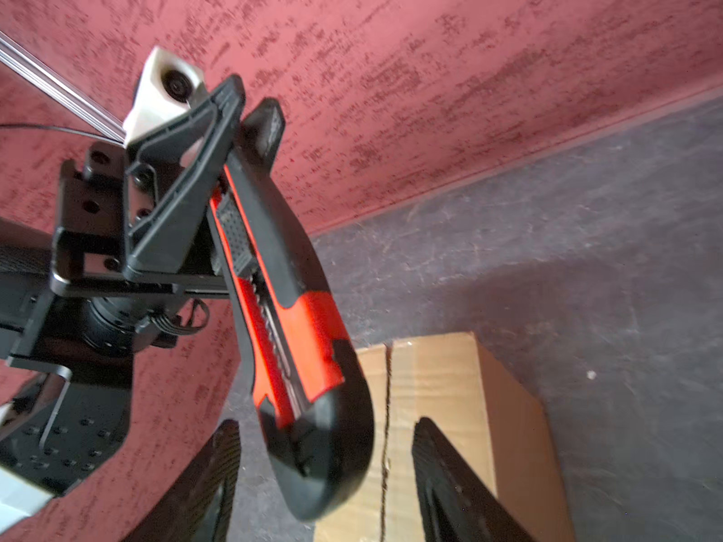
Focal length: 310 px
The red-and-black utility knife at x=296, y=338 sideways from the fingers: how far in centimeters?
0.6 cm to the left
I'm the arm. In my wrist camera, how far is the red-and-black utility knife at x=296, y=338 above or below where I'm pointing in centimeters?
3.5 cm up
